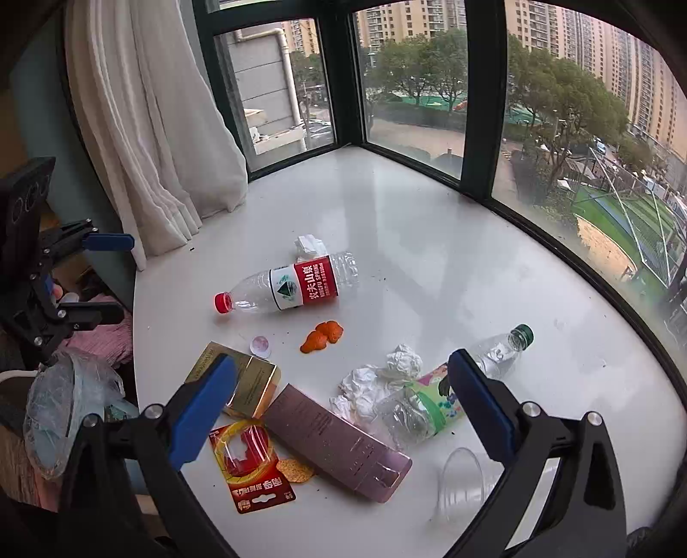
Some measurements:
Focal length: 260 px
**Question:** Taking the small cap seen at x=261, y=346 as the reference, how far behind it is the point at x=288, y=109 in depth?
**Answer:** 31.9 cm

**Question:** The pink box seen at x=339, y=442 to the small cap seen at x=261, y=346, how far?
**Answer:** 17.4 cm

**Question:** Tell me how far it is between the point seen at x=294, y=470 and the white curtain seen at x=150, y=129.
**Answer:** 66.4 cm

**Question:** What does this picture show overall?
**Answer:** Robot gripper jaws are over a white windowsill scattered with plastic bottles, boxes, crumpled tissues and other litter, with tall buildings and trees outside.

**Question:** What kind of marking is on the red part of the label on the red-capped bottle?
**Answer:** White Chinese characters

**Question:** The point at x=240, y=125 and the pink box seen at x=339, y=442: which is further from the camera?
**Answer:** the point at x=240, y=125

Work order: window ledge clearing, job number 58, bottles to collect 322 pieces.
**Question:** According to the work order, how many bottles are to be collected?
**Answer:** The work order lists 322 pieces to collect.

